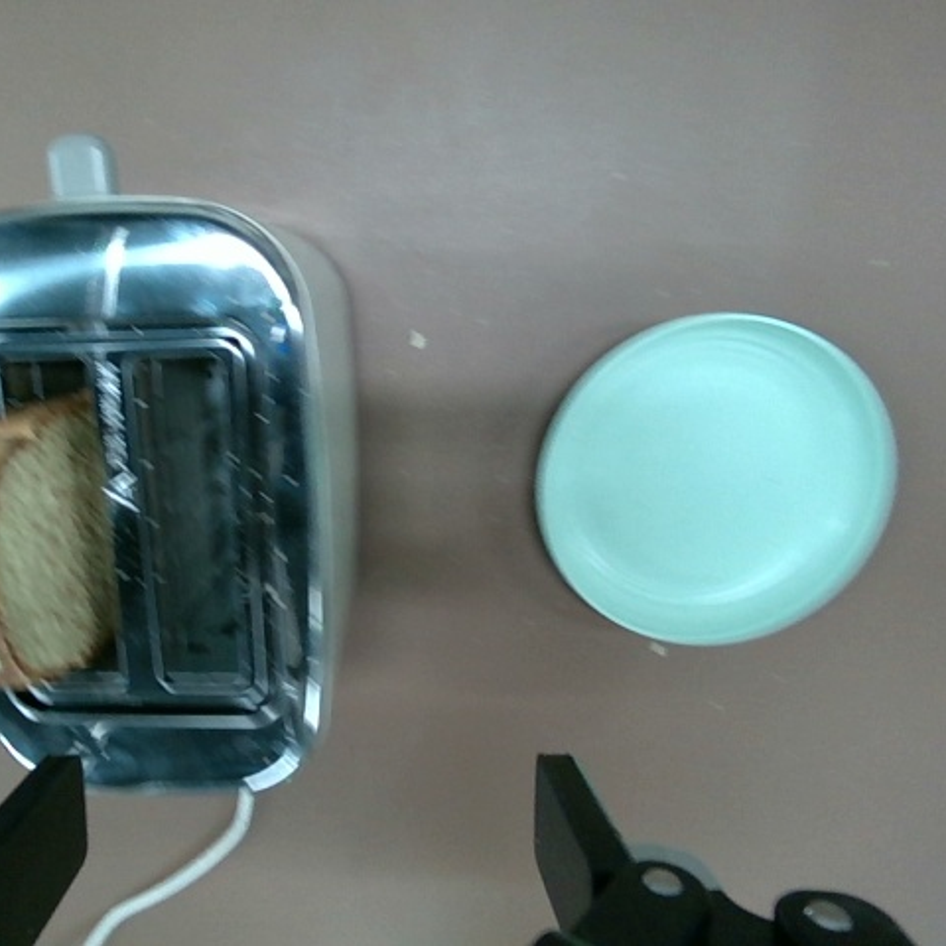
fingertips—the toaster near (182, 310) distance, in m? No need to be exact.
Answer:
Roughly 0.18 meters.
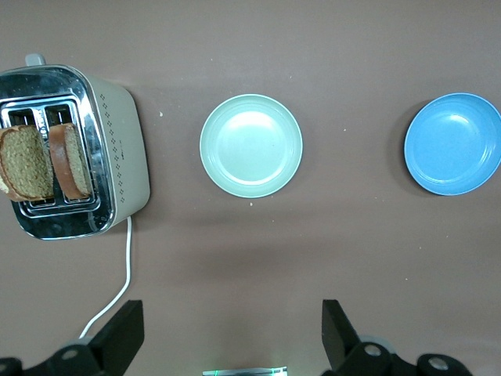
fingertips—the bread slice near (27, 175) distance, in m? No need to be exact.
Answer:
Roughly 0.41 meters.
